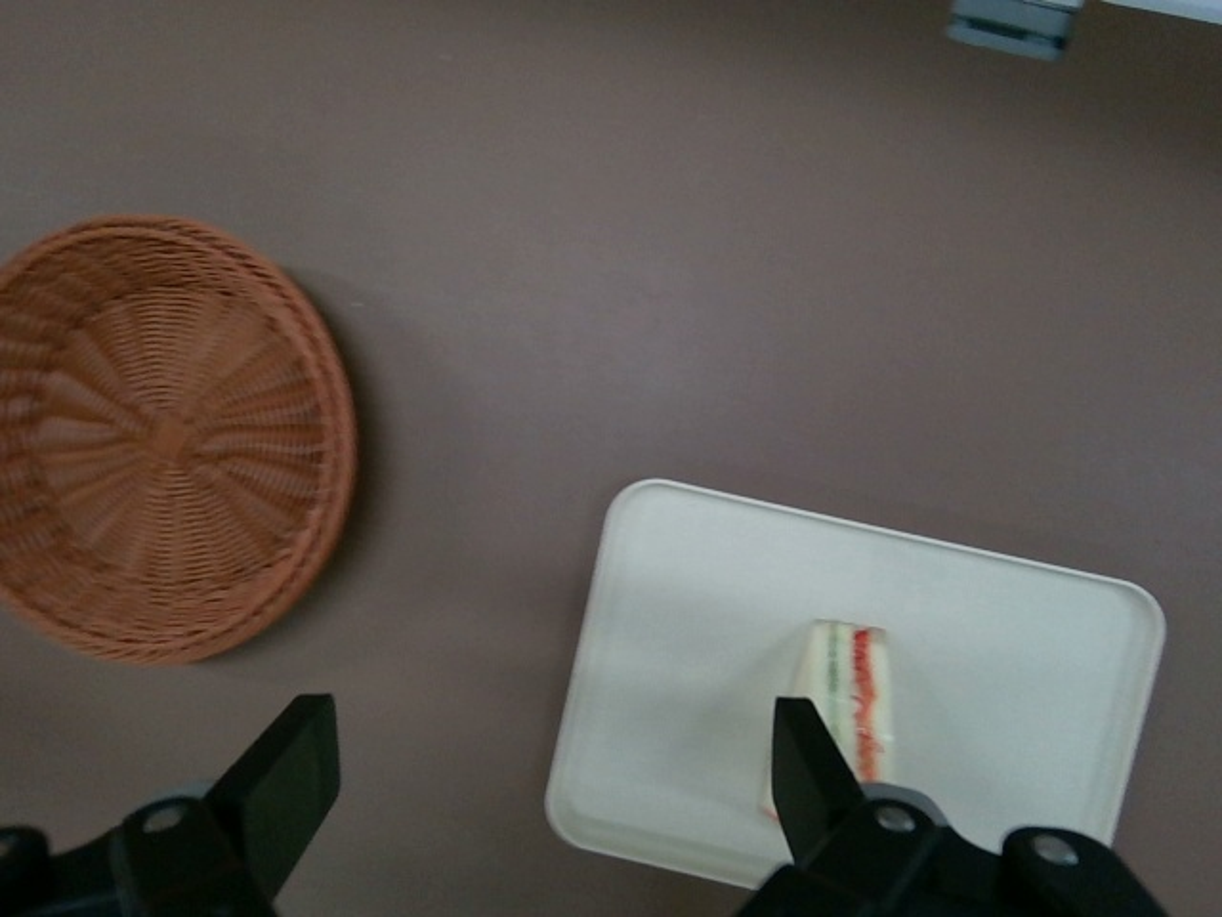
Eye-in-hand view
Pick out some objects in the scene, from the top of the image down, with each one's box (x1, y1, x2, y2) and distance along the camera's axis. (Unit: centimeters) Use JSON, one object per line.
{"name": "brown wicker basket", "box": [0, 216, 355, 663], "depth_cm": 51.6}
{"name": "white plastic tray", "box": [546, 481, 1165, 886], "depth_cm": 50.0}

